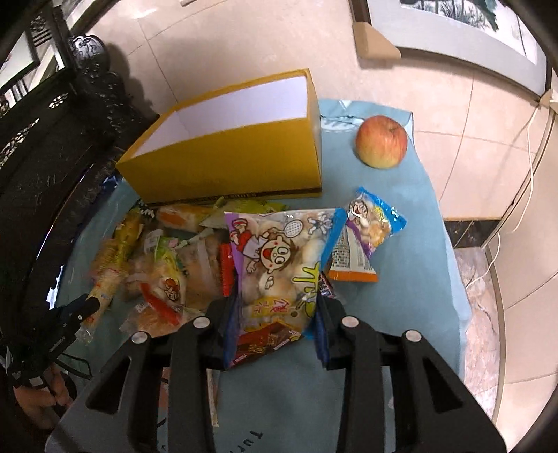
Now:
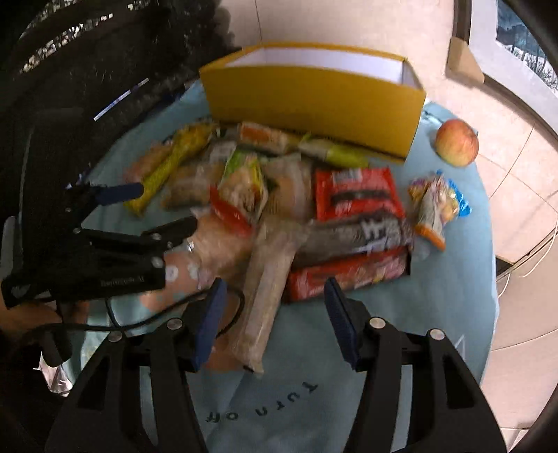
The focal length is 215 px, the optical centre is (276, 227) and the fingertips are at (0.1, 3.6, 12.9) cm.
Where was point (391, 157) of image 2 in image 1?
[305, 193]
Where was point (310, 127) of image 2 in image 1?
[220, 191]
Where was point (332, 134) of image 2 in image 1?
[241, 191]
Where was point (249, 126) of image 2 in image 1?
[165, 211]
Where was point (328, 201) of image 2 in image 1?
[232, 276]
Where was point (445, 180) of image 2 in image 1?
[366, 199]
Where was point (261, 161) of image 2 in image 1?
[178, 247]
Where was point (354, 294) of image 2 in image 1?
[277, 352]
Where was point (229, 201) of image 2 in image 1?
[156, 296]
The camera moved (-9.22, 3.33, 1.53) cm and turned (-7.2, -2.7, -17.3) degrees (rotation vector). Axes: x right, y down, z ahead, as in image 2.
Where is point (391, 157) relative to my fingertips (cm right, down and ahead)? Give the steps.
Match in image 1: (305, 193)
Lens distortion: too large to triangulate
Depth ≈ 26.0 cm
Right of the camera ≈ 16.2 cm
Down from the camera ≈ -9.9 cm
From the fingertips = (right, down, depth) - fingertips = (16.2, -9.9, 26.0) - (0.1, 3.6, 12.9) = (16.1, -13.5, 13.1) cm
Would closing now pinch that exact spot? no
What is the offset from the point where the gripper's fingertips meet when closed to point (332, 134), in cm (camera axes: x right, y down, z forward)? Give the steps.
Match in image 1: (241, 191)
Lens distortion: too large to triangulate
Depth ≈ 27.5 cm
Right of the camera ≈ 7.9 cm
Down from the camera ≈ -13.2 cm
From the fingertips = (right, down, depth) - fingertips = (7.9, -13.2, 27.5) - (0.1, 3.6, 12.9) = (7.8, -16.8, 14.6) cm
Would closing now pinch that exact spot? no
